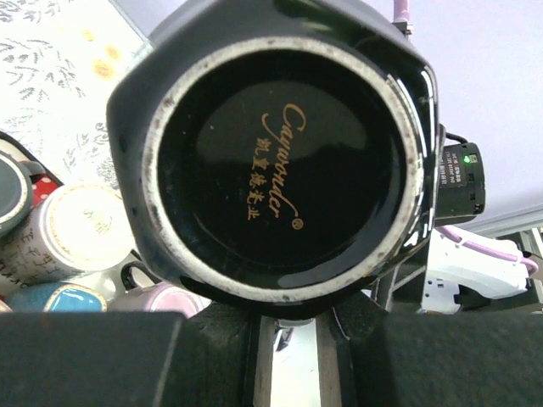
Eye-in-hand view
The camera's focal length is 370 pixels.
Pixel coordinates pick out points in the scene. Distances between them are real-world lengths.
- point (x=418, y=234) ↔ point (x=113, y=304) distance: 452 mm.
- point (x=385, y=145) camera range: 68 mm.
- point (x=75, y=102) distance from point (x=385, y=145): 542 mm.
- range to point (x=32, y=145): 456 mm.
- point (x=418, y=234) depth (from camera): 72 mm.
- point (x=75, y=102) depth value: 512 mm.
